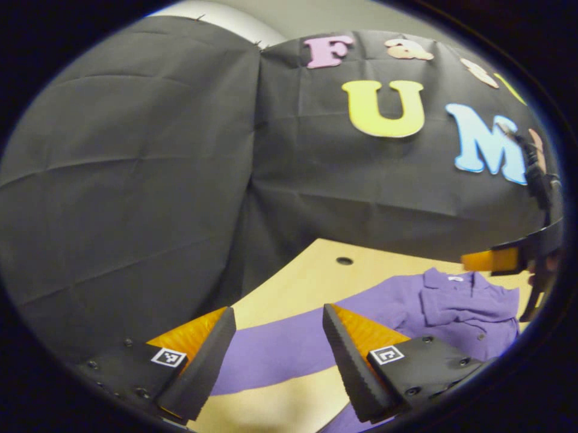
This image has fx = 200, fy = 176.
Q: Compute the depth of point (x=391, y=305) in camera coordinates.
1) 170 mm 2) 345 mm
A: 2
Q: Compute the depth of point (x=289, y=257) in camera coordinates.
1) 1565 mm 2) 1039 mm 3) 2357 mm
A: 2
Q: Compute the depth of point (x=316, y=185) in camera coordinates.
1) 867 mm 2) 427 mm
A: 1
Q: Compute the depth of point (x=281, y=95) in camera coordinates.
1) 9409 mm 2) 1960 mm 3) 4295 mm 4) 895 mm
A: 4
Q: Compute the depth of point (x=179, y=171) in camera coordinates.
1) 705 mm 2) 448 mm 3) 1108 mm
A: 1
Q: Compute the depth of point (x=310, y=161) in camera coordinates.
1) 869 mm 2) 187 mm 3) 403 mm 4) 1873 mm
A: 1
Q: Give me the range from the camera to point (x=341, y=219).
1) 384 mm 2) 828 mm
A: 2
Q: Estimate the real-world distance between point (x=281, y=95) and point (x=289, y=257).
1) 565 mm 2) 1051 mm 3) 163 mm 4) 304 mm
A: 2
